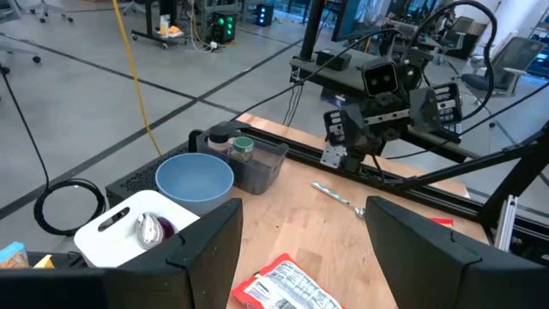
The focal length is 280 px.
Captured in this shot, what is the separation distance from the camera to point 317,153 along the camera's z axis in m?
0.811

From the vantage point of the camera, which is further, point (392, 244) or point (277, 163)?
point (277, 163)

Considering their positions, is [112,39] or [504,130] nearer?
[504,130]

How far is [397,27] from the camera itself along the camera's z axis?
0.588 metres

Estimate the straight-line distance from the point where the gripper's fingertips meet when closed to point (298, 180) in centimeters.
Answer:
60.5

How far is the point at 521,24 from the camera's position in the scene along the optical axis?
3801mm

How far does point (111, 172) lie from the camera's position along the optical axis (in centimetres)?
179.5

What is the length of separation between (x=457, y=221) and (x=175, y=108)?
98.82 inches

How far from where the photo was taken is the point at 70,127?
6.985 ft

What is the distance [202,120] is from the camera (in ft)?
8.365

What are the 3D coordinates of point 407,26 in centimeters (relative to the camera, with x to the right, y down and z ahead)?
(27.4, -27.4, 57.6)

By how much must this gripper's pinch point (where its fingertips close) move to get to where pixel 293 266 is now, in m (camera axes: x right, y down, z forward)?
(0.019, 0.165, 0.359)

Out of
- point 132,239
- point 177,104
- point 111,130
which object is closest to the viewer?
point 132,239

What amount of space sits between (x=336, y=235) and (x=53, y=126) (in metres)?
2.413

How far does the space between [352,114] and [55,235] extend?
160.5 cm

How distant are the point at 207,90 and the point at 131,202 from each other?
281.0cm

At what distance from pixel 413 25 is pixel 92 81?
3158 mm

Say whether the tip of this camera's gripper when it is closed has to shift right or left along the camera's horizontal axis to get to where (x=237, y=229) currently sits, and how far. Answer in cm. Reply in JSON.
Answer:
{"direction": "left", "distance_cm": 2.4}

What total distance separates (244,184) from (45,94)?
2.771 metres

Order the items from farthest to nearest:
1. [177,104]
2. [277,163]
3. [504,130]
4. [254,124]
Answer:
[504,130], [177,104], [254,124], [277,163]

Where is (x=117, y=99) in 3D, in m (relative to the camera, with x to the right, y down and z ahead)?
(-1.510, -0.551, 2.609)

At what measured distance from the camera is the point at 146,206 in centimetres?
48.4

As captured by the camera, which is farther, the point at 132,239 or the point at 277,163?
the point at 277,163

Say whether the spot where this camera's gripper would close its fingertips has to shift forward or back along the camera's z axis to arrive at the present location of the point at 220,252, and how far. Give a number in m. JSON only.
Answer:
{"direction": "back", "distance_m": 0.031}

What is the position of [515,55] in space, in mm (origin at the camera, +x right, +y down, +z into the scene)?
(3151, -1343, 3622)

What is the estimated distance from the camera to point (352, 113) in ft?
1.288

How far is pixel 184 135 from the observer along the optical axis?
7.590 feet
